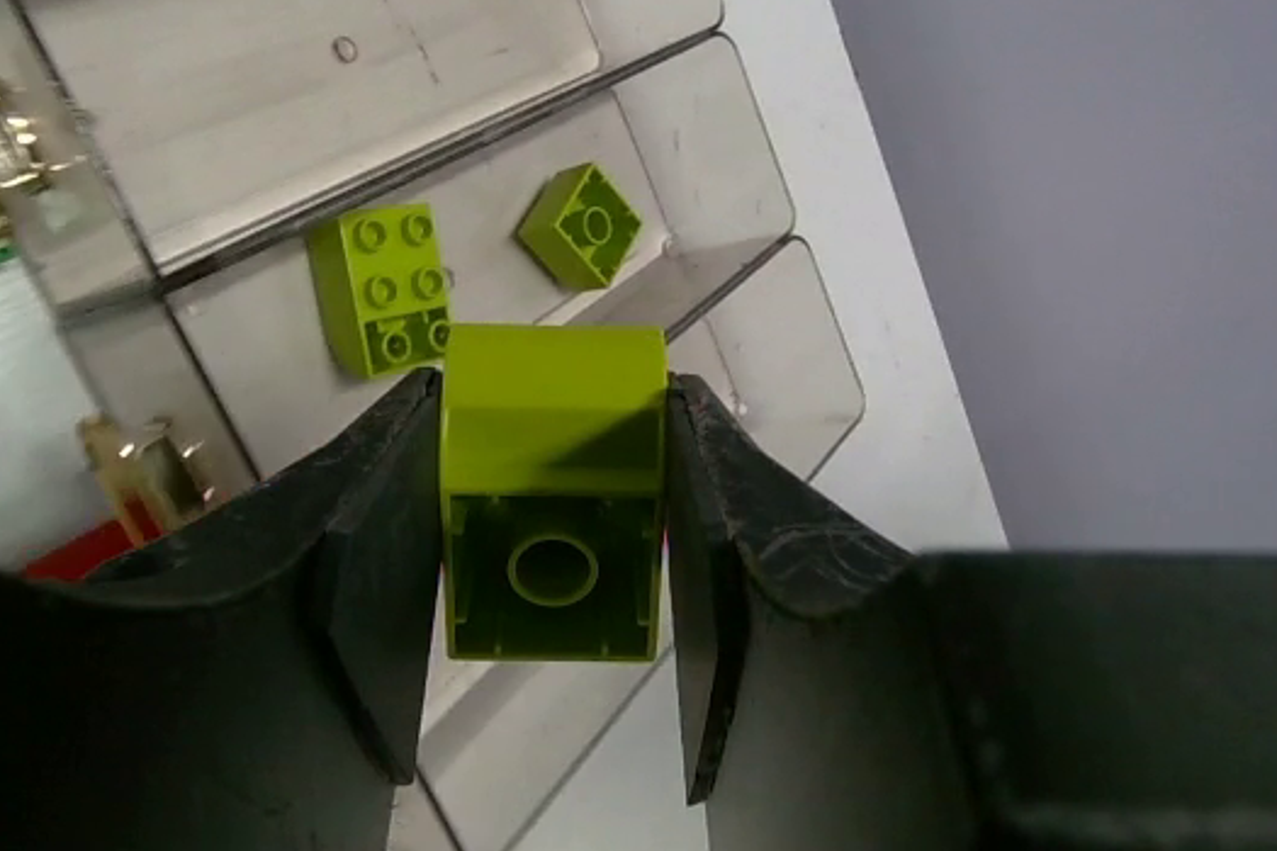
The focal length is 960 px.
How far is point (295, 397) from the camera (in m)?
0.270
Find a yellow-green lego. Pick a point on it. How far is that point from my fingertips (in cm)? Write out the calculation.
Where the fingertips would meet: at (558, 394), depth: about 14.9 cm
Yellow-green lego: at (550, 448), depth: about 13.2 cm
Ahead = object depth - fingertip depth = 13.2 - 14.9 = -1.7 cm
Right of the fingertips: about 0.0 cm
Down from the fingertips: about 0.6 cm
Straight-line distance = sqrt(ahead^2 + right^2 + down^2) = sqrt((-1.7)^2 + 0.0^2 + 0.6^2) = 1.8 cm
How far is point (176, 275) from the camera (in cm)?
25.0
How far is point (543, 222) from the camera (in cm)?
32.3
